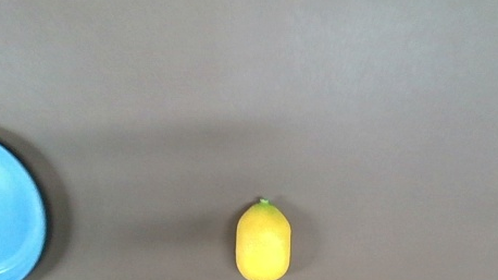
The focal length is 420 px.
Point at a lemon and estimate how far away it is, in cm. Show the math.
Pixel: (264, 230)
Edge pixels: (236, 241), (289, 241)
Apparent size = 289 − 236 = 53 px
True size ≈ 5.6 cm
Depth = focal length × true size / apparent size = 420 × 5.6 / 53 = 44.4 cm
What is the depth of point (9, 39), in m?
0.436
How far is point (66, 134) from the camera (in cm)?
46.2
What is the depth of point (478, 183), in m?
0.475
